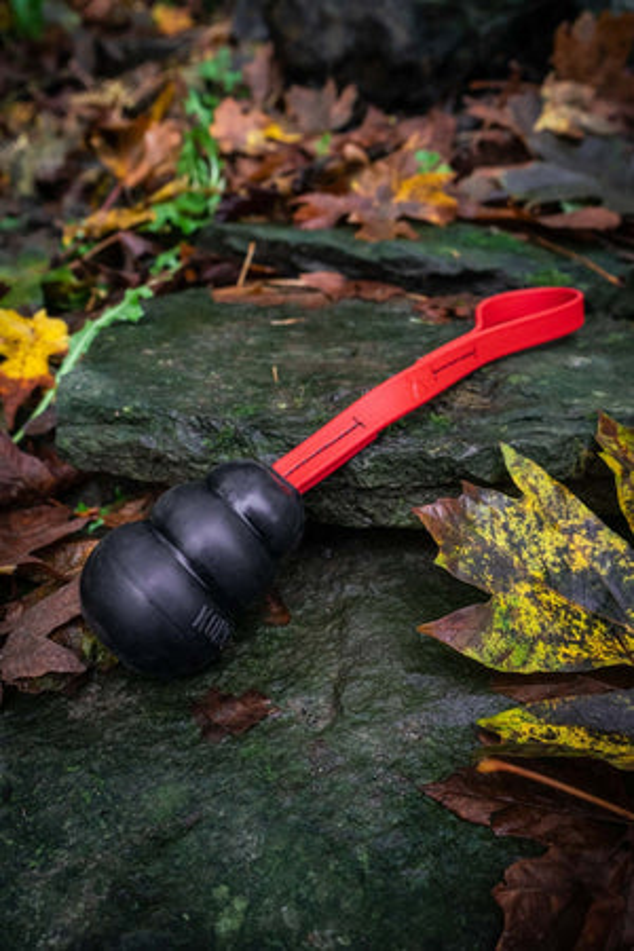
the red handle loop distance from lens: 506 millimeters
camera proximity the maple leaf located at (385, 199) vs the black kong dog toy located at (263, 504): the black kong dog toy
